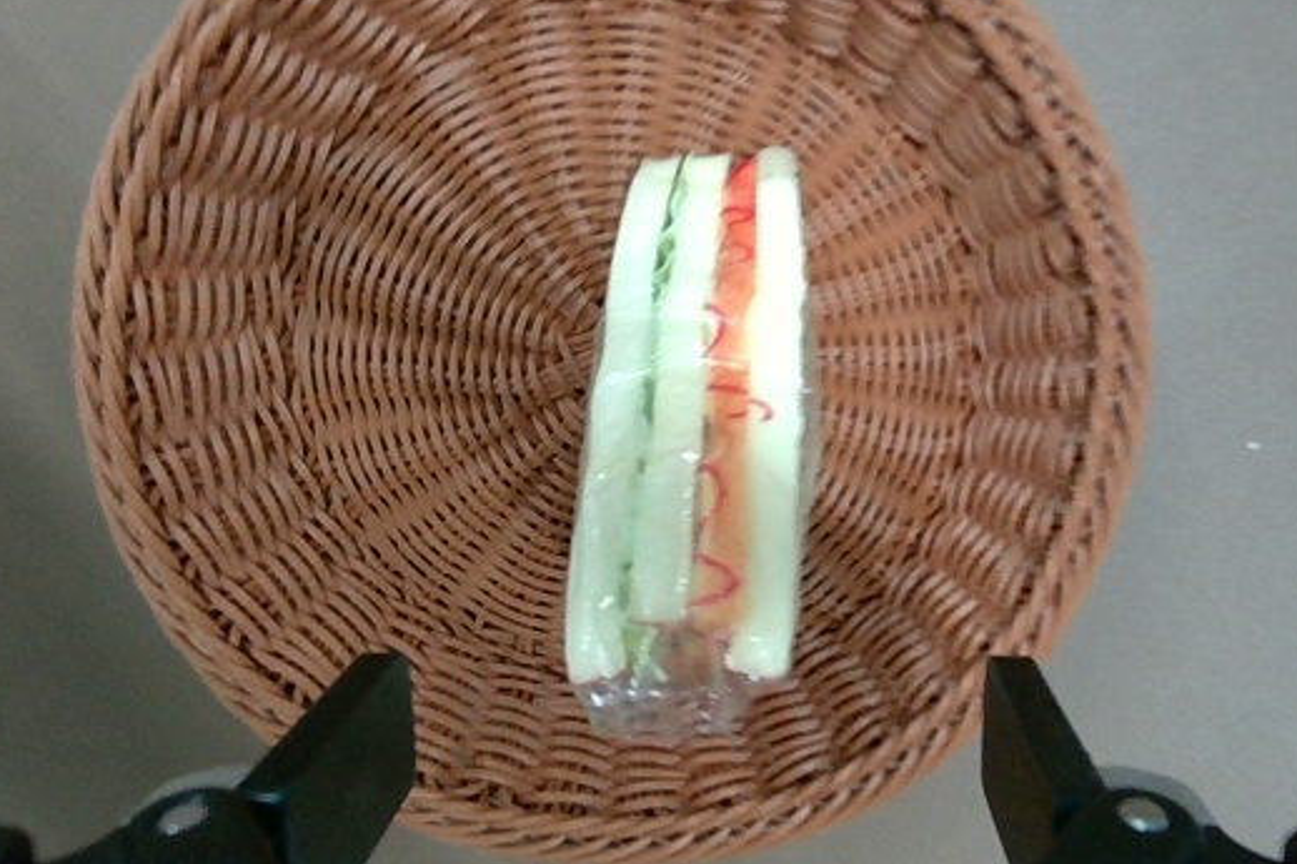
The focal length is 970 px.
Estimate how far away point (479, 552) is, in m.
0.313
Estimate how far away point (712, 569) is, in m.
0.207
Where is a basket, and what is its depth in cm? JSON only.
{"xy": [299, 196], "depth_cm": 29.7}
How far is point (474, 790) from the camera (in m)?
0.288
